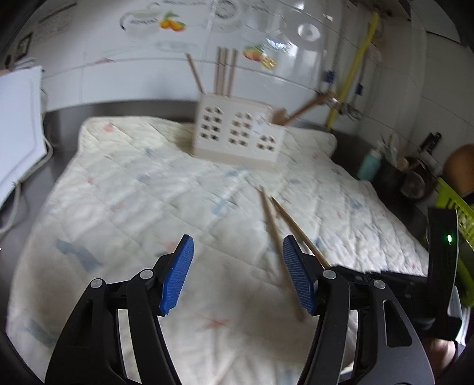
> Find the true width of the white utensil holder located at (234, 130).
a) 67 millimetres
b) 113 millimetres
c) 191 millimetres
c
